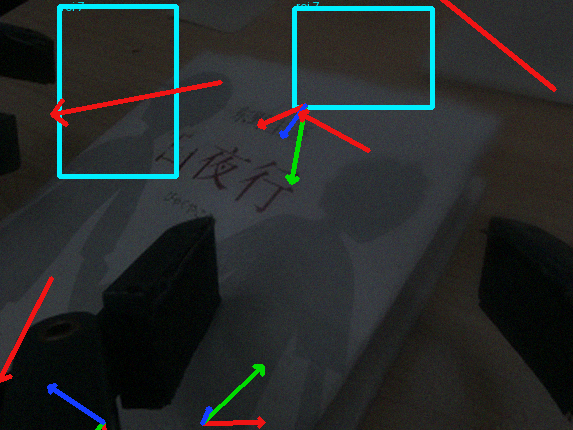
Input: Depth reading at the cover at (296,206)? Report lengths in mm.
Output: 117
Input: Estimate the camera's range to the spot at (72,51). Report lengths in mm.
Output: 337
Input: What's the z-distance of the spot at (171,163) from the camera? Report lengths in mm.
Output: 147
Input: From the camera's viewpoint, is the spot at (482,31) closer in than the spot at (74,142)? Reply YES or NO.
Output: YES
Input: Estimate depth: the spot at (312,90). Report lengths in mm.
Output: 149
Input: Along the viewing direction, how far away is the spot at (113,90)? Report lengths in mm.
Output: 279
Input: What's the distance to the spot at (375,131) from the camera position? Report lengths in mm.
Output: 126
